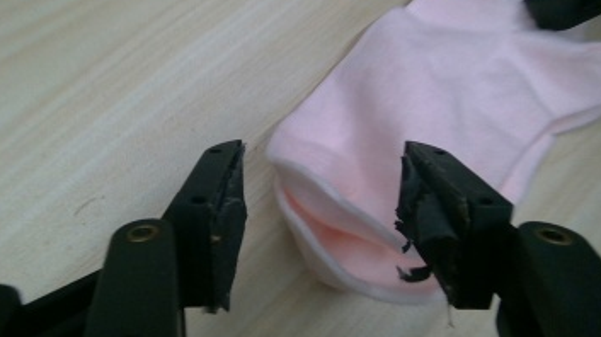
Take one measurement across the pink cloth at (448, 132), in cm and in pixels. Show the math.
Actual size ≈ 9.2 cm
Edges: (355, 46), (520, 198)
Size in the image = √((520 − 355)² + (198 − 46)²) = 224 px
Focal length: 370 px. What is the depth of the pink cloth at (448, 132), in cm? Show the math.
Distance from the camera = focal length × actual size / size in the image = 370 × 9.2 / 224 = 15.2 cm
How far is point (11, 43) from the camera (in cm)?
15.4
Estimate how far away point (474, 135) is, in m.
0.148
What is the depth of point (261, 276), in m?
0.136
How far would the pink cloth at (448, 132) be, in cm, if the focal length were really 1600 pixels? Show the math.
Distance from the camera = focal length × actual size / size in the image = 1600 × 9.2 / 224 = 65.7 cm
